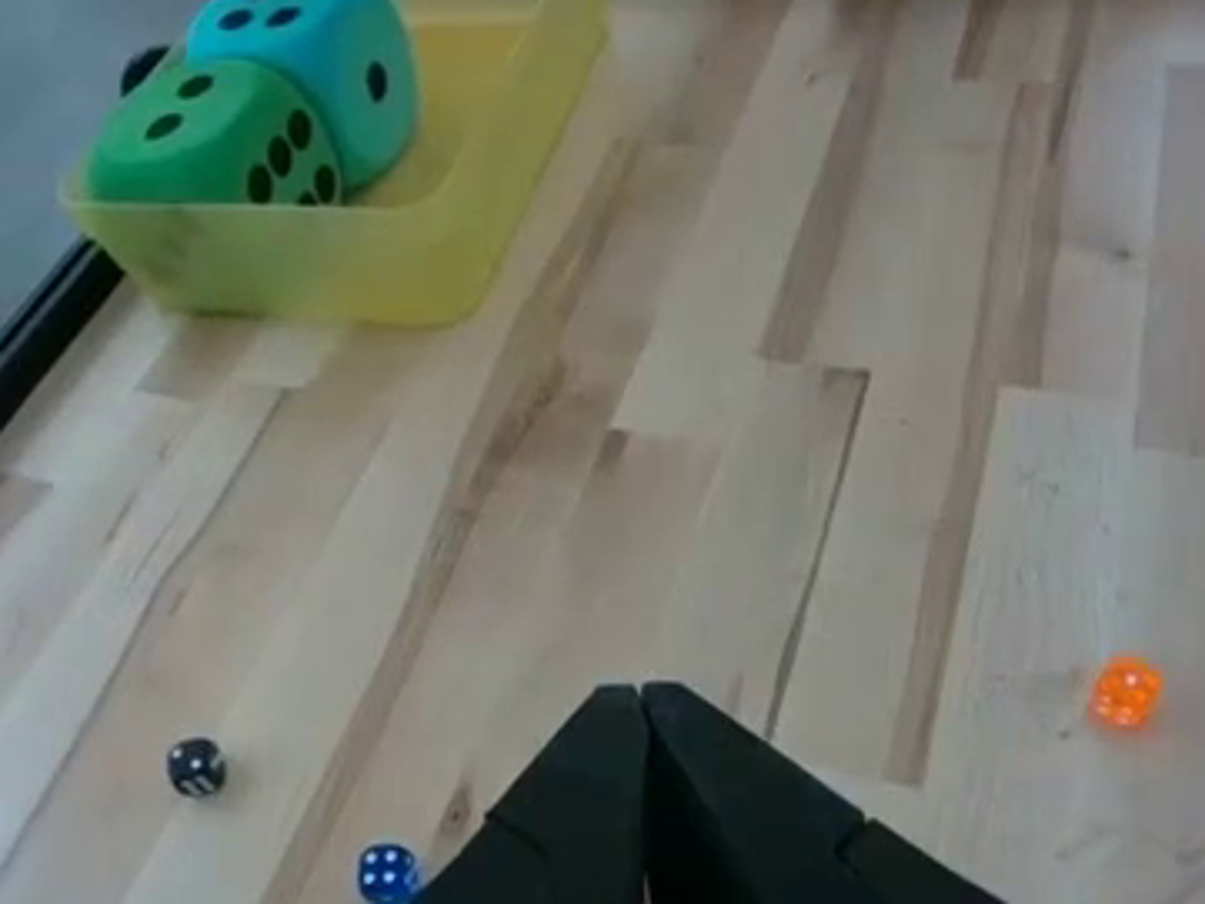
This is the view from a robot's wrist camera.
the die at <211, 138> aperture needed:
9.3 cm
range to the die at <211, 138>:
43.1 cm
